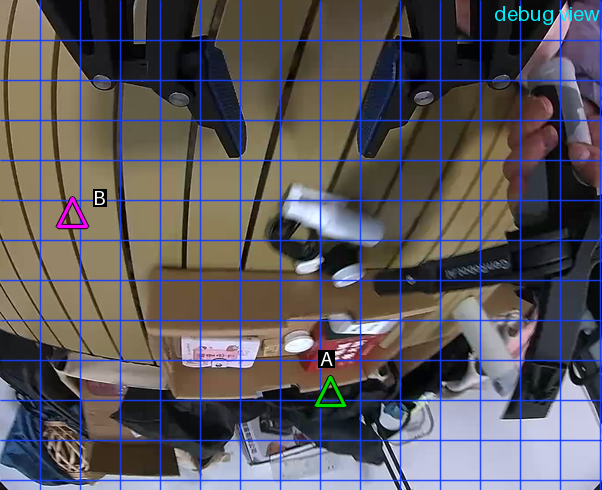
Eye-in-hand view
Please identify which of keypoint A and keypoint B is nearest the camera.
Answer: keypoint B
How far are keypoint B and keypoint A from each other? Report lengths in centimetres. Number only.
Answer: 60.2
